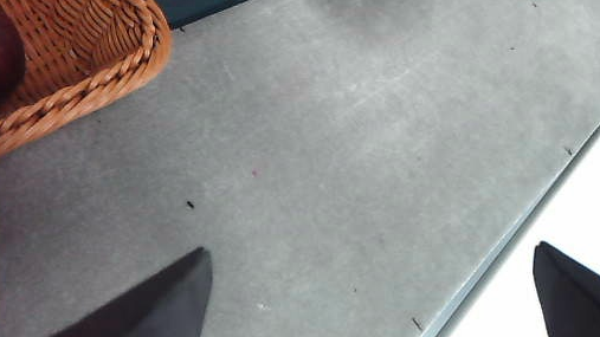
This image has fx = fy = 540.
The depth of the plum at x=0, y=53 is 25.0 cm.
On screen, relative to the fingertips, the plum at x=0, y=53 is higher.
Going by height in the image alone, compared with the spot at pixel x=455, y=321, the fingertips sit higher.
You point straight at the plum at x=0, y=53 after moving 17.4 cm to the left and 1.7 cm up.
